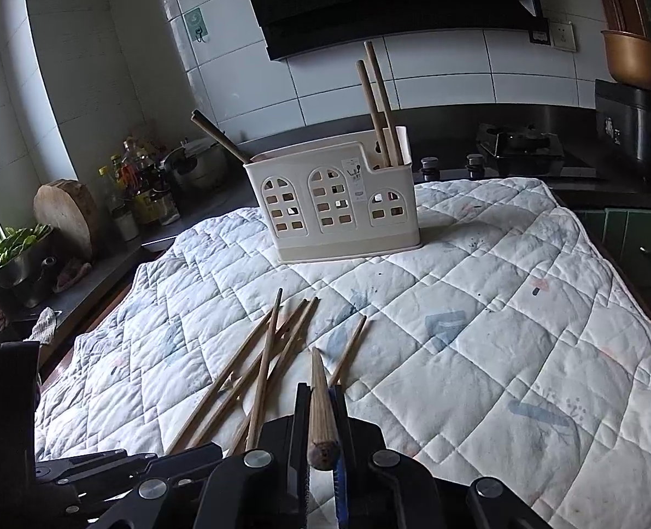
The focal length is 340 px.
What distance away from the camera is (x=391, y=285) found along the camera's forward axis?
0.355 m

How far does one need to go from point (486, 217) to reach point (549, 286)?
7.00 inches

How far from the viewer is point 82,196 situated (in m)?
0.763

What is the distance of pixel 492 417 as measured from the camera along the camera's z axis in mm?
194

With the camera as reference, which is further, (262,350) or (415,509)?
(262,350)

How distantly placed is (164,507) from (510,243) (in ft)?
1.386

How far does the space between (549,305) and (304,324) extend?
0.245 m

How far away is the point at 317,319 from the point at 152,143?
4.118 feet

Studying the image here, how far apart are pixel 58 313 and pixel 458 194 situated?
2.964ft

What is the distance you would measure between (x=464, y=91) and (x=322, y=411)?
3.790ft

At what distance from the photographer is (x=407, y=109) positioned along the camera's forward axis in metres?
1.011

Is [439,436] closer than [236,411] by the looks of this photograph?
Yes

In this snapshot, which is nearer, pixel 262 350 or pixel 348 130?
pixel 262 350

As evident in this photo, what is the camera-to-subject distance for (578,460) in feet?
0.462

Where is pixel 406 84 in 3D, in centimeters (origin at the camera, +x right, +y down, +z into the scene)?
(26.9, -60.6, 98.3)

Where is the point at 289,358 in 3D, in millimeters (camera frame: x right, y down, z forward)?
(-33, 85, 295)

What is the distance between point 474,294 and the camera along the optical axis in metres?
0.311

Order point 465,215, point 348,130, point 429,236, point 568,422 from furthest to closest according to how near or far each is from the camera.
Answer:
point 348,130
point 465,215
point 429,236
point 568,422

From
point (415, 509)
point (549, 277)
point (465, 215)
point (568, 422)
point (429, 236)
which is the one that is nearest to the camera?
point (415, 509)

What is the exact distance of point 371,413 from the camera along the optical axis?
223 millimetres

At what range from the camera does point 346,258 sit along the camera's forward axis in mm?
429

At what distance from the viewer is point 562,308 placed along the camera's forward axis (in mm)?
260

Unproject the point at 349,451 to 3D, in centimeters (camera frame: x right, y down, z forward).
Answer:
(0.7, 4.9, 7.9)
